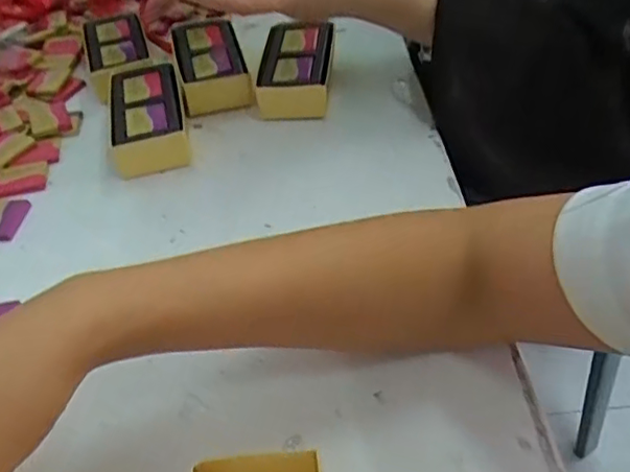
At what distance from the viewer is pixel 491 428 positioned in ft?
1.033

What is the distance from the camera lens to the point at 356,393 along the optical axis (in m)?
0.330

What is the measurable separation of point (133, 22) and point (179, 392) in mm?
420

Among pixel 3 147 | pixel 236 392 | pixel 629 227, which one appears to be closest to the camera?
pixel 629 227

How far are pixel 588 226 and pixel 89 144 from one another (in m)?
0.403

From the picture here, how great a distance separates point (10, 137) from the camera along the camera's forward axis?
51.4 cm

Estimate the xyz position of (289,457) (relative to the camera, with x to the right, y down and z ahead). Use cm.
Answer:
(-1.1, 9.8, 27.6)

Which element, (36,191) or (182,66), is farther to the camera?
(182,66)

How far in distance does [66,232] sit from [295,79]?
216 mm

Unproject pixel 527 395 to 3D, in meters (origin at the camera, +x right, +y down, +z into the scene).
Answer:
(0.109, 0.082, 0.324)

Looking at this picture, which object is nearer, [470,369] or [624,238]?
[624,238]

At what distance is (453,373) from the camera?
33.6 cm

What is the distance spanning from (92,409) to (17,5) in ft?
1.718

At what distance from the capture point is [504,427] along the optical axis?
31.4cm

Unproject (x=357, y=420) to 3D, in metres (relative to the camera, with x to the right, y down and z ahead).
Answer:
(0.022, 0.094, 0.321)

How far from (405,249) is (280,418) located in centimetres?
10.9

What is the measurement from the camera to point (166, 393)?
340mm

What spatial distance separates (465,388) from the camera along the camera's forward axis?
330 mm

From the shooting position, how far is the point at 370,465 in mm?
306

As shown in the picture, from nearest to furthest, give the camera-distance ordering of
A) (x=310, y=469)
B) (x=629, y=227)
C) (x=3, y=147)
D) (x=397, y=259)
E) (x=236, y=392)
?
(x=629, y=227) < (x=310, y=469) < (x=397, y=259) < (x=236, y=392) < (x=3, y=147)

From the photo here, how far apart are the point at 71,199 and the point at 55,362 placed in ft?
0.830

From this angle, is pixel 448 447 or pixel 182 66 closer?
pixel 448 447

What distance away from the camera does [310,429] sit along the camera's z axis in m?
0.318
